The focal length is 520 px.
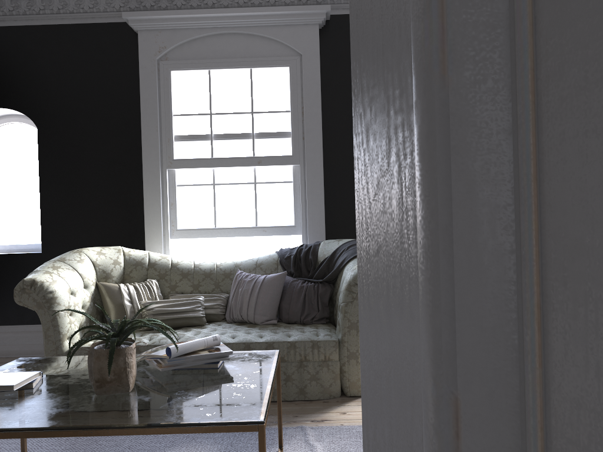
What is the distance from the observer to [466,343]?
0.19 metres

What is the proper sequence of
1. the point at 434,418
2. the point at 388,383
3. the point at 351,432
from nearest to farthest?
the point at 434,418 → the point at 388,383 → the point at 351,432

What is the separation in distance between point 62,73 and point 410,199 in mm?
6061

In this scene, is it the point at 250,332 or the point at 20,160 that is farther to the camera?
the point at 20,160

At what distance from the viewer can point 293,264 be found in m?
4.66

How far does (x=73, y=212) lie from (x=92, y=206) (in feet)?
0.66

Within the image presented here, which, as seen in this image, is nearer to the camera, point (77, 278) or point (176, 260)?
point (77, 278)

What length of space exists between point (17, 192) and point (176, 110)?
2.10 metres

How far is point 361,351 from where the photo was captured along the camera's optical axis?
28 centimetres

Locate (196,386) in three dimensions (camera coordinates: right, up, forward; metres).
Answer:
(-0.45, -0.64, 2.23)

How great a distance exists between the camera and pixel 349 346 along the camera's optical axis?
379cm

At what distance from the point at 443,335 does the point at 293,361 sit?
3.73m

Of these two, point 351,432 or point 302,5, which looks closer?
point 351,432

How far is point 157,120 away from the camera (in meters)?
5.32

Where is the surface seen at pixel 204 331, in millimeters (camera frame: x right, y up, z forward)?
(-771, -753, 4155)

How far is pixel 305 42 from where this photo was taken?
5.30 m

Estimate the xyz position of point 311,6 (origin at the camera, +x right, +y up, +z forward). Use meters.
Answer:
(0.10, 2.28, 5.18)

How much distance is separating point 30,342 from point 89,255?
5.56 ft

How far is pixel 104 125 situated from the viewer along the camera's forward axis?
5.46 meters

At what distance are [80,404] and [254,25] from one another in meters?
4.30

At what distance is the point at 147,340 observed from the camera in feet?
13.0

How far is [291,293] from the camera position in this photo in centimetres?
442

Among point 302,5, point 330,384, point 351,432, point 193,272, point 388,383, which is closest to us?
point 388,383
